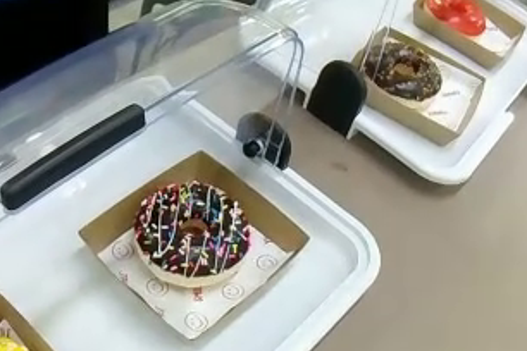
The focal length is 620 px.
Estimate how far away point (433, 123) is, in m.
0.615
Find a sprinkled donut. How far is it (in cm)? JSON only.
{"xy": [190, 224], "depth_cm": 50.2}
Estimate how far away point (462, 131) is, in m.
0.633
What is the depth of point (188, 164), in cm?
54.2
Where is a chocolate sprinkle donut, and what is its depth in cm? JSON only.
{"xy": [396, 67], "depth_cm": 66.5}
